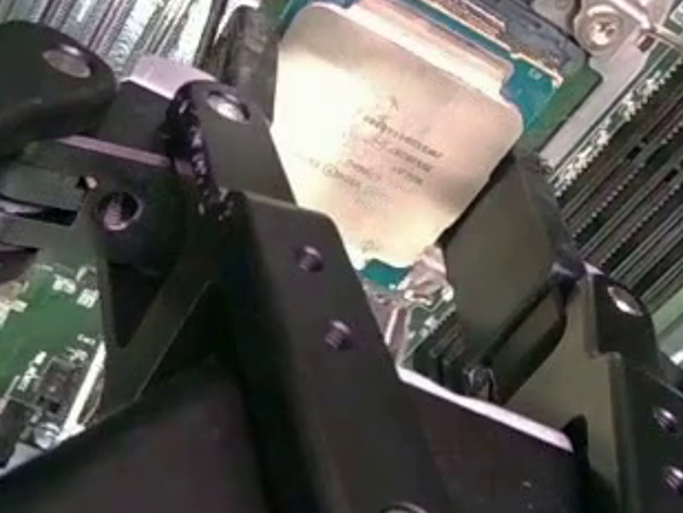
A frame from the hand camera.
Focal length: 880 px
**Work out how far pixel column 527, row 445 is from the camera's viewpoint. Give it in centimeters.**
9.2 cm, roughly.

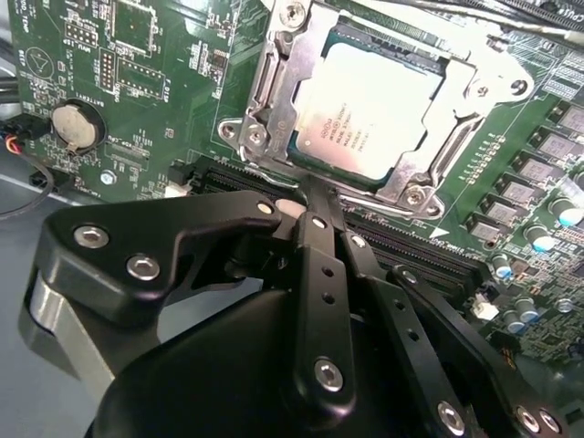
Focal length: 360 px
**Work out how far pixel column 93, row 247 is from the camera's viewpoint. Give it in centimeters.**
6.8 cm, roughly.

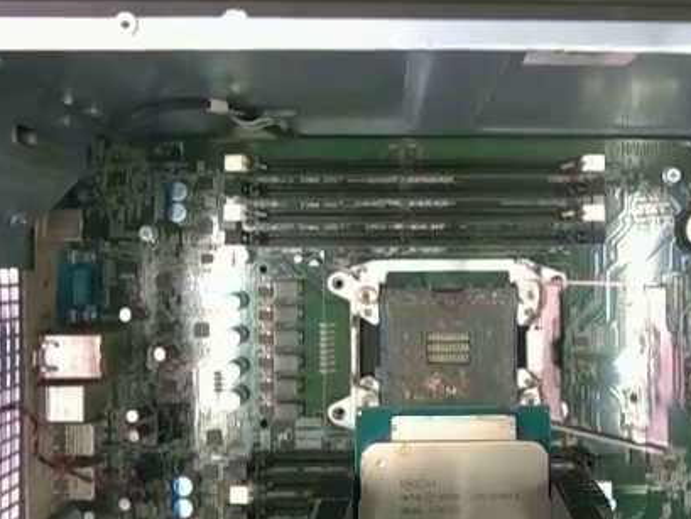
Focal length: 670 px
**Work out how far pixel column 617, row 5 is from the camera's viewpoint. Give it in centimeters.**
13.7 cm, roughly.

